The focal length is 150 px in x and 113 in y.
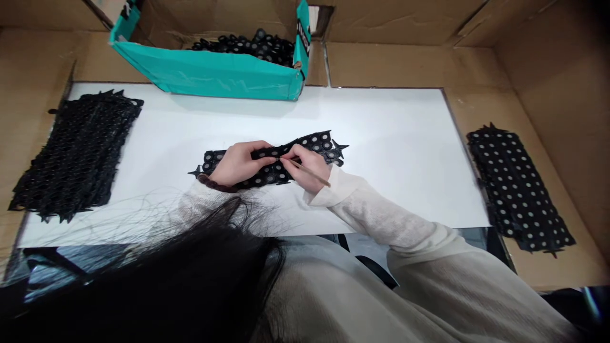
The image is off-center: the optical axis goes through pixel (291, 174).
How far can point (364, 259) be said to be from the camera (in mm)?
465

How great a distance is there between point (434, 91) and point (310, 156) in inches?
16.14

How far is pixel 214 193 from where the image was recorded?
0.20 metres

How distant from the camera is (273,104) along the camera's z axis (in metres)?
0.33

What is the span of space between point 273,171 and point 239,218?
12.4cm

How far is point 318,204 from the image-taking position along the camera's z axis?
0.803 ft

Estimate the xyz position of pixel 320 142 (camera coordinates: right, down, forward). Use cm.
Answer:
(5.8, -8.5, 29.7)

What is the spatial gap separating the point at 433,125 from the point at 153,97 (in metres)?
0.61

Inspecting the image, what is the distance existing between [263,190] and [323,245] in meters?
0.26

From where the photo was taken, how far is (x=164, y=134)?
30.1 cm

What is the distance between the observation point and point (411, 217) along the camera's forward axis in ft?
0.73

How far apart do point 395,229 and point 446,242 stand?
0.06m

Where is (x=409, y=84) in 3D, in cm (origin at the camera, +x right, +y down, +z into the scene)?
(27.6, -28.3, 35.3)

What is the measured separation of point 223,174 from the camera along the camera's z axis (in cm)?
21.0

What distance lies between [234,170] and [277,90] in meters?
0.23

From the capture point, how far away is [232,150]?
0.22 m

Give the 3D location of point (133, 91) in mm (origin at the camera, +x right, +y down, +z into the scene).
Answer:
(-338, -237, 321)

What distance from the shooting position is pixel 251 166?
225 millimetres
